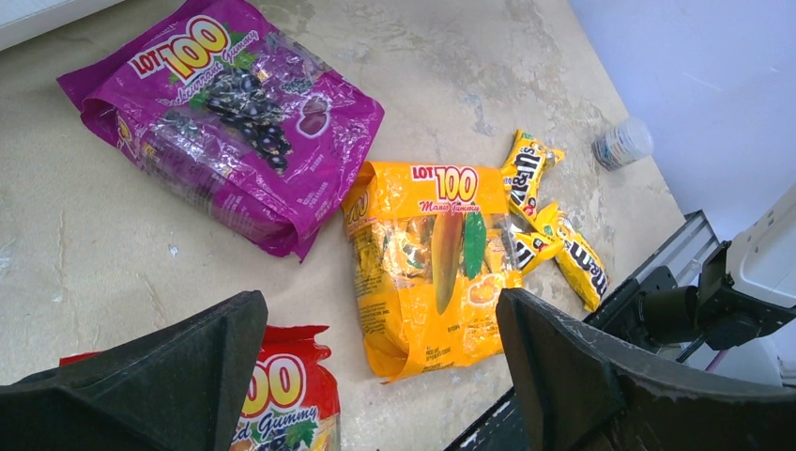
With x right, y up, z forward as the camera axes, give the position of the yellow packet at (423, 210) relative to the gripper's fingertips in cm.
(2.2, 3.9, 15.1)
